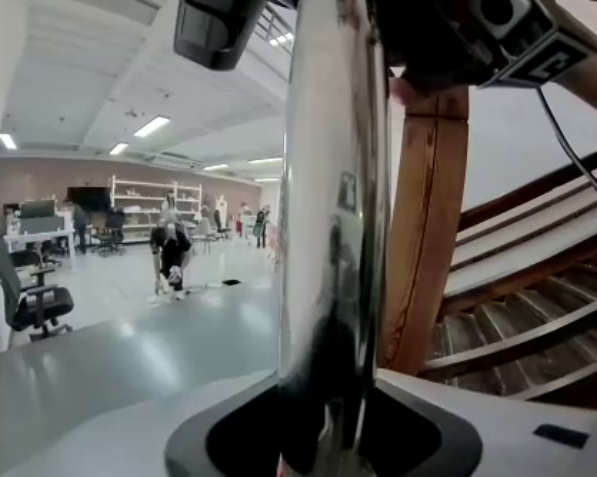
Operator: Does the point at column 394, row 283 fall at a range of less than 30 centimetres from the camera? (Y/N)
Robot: N.
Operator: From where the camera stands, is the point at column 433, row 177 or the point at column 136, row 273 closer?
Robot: The point at column 433, row 177.
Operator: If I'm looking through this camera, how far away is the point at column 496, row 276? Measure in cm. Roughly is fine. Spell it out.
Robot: Forty-two centimetres.
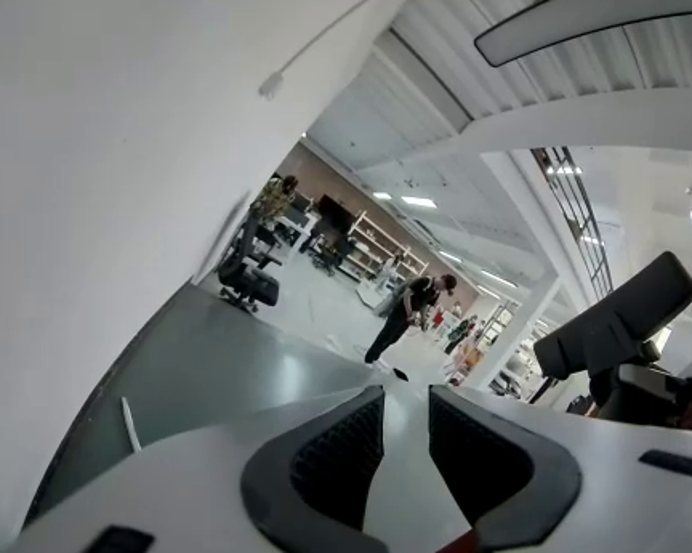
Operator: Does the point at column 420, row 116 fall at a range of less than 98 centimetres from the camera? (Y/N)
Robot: N.
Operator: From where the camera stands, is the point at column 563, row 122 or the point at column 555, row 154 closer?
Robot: The point at column 563, row 122.
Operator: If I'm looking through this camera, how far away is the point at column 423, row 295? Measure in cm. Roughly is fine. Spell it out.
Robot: Two hundred ninety-two centimetres.
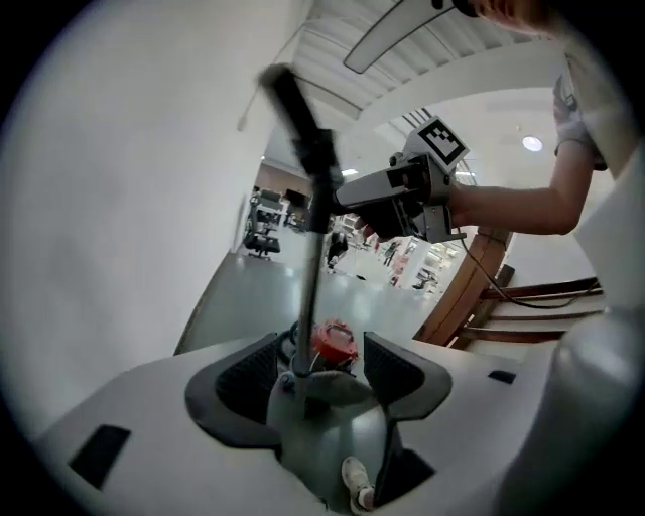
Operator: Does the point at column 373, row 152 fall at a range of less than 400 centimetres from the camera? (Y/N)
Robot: Y.
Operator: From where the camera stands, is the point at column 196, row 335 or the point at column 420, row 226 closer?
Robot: The point at column 420, row 226.
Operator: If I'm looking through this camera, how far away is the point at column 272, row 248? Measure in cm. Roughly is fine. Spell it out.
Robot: Two hundred twenty-seven centimetres.
